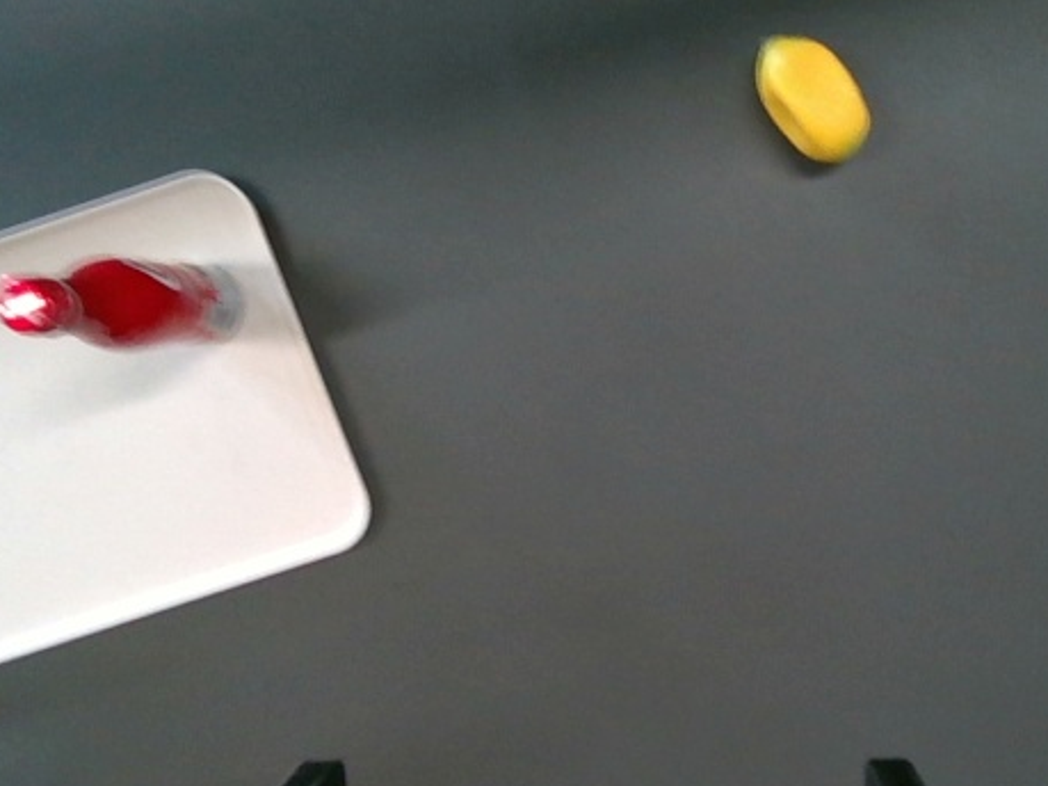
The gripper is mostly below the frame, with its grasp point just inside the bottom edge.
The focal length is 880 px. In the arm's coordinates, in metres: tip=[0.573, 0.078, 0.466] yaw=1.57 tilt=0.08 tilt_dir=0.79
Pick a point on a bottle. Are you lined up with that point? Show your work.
Bottle: pixel (117, 302)
Where the gripper would land: (604, 431)
Offset right in the picture ≈ -0.243 m
Offset up in the picture ≈ 0.091 m
Picture right, in the arm's axes = (cos(yaw), sin(yaw)) = (cos(1.57), sin(1.57)) = (0.001, 1.000)
Picture up, in the arm's axes = (-sin(yaw), cos(yaw)) = (-1.000, 0.001)
Move = offset right × picture right + offset up × picture up = -0.243 × (0.001, 1.000) + 0.091 × (-1.000, 0.001) = (-0.091, -0.243) m
Goal = tip + move = (0.573, 0.078) + (-0.091, -0.243) = (0.482, -0.165) m
Length of the move = √((-0.091)² + (-0.243)²) = 0.259 m
Lined up (within 0.02 m)? 0.259 ≥ 0.02, so no
